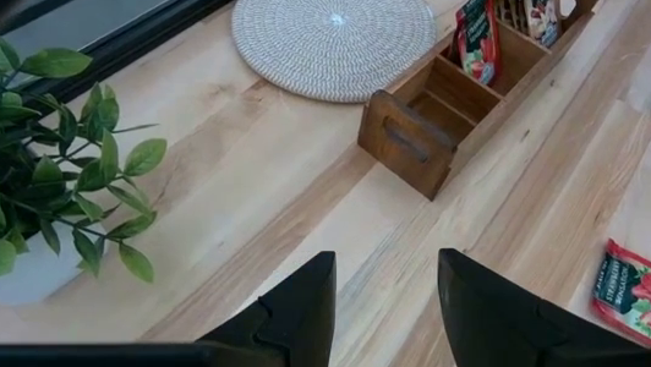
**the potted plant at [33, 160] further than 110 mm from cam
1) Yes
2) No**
1

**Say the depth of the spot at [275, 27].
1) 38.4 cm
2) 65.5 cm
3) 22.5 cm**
1

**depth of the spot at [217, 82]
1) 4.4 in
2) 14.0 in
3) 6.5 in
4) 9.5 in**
2

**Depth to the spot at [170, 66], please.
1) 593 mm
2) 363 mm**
2

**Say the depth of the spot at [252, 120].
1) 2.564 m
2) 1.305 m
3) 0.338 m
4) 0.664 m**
3

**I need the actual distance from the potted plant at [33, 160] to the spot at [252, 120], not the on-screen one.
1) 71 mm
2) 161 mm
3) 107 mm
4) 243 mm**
2

